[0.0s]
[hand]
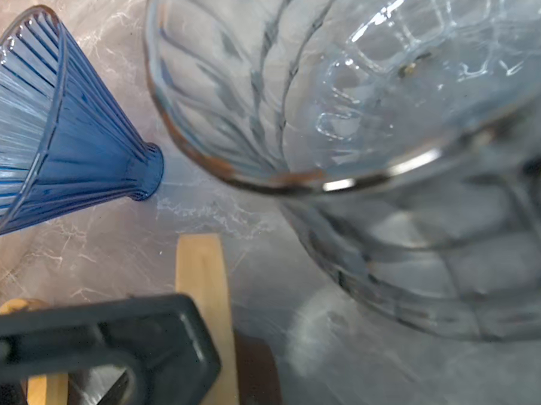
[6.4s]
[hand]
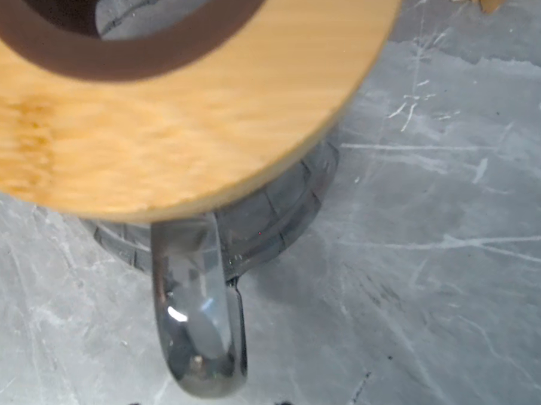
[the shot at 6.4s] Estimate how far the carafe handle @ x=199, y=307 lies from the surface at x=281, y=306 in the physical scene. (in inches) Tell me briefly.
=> 3.4 in
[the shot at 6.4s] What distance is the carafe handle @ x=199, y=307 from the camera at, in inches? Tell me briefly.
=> Its depth is about 3.3 in.
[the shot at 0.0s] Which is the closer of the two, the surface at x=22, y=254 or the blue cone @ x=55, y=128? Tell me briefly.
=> The blue cone @ x=55, y=128 sits closer.
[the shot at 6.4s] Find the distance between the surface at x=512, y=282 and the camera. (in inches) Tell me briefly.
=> It's about 6.7 in away.
